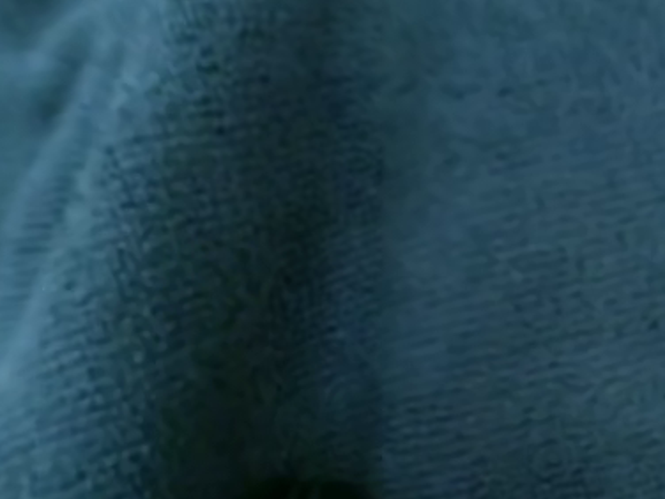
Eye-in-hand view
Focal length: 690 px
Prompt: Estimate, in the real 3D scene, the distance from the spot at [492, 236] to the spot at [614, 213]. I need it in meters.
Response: 0.024

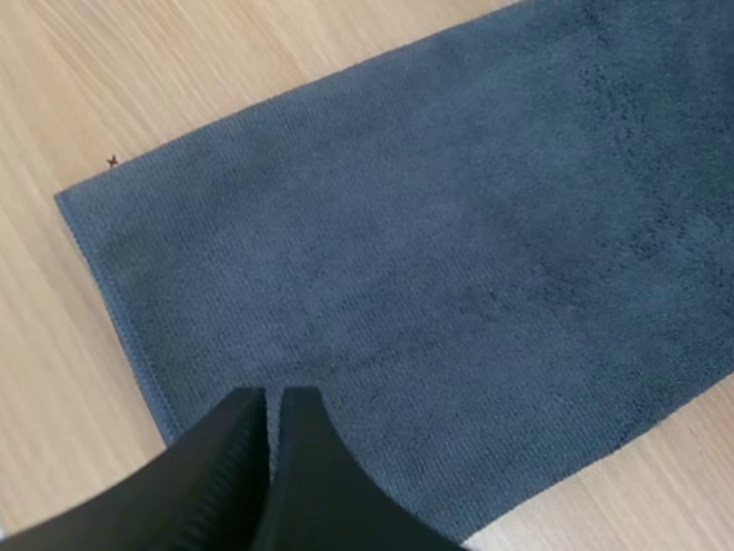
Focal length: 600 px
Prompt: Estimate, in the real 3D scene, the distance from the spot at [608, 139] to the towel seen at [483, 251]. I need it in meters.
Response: 0.086

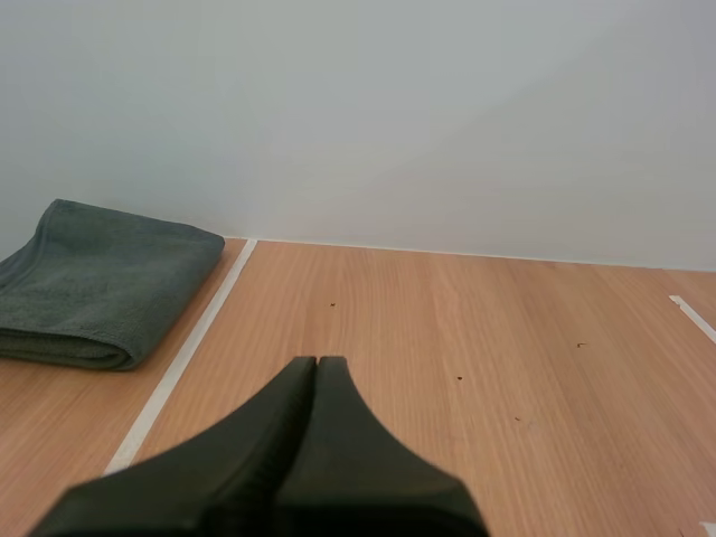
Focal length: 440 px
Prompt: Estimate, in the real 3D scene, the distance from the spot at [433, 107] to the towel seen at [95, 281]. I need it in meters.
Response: 0.337

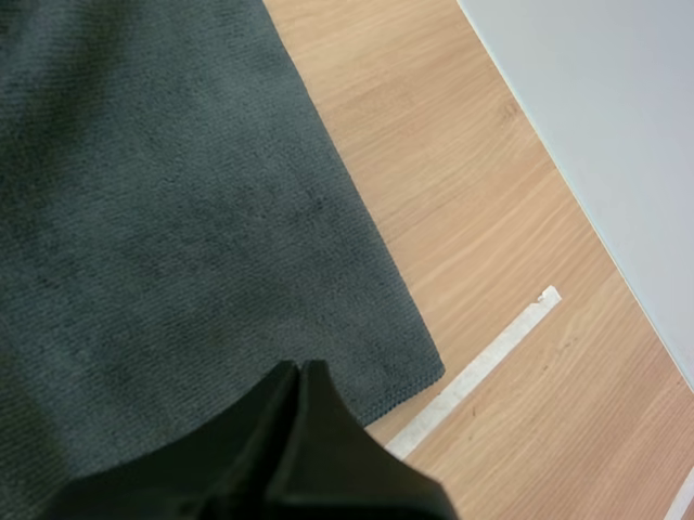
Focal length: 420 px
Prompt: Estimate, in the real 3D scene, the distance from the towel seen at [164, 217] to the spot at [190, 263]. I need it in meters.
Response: 0.022

